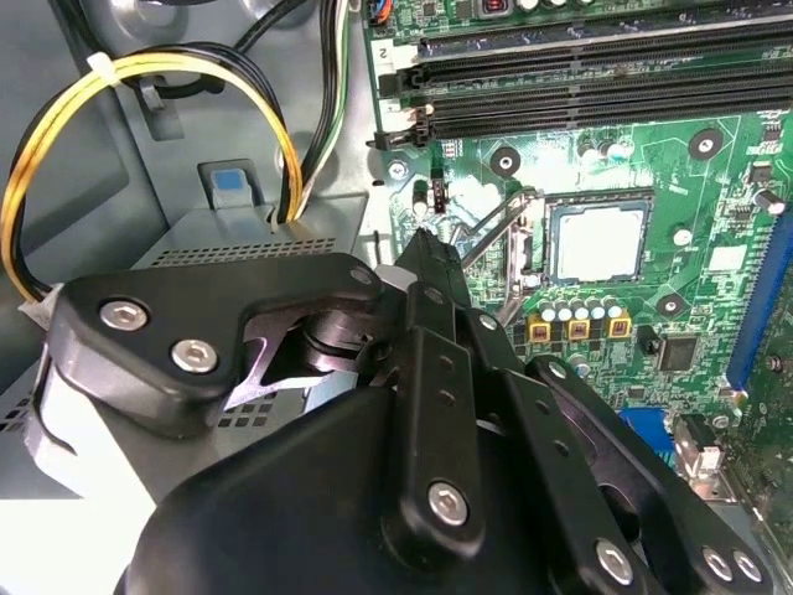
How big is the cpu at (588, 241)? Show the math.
Actual size: about 3.7 cm
Opposite edges: (551, 243), (642, 239)
Apparent size = sqrt((642 - 551)^2 + (243 - 239)^2) = 91 px
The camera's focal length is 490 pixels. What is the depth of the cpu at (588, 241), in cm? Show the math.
Depth = focal length * actual size / apparent size = 490 * 3.7 / 91 = 19.9 cm
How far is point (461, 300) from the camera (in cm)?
13.5
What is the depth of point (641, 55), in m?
0.167
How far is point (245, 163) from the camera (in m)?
0.216
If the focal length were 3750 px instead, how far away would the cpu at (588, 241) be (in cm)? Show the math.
Depth = focal length * actual size / apparent size = 3750 * 3.7 / 91 = 152.5 cm
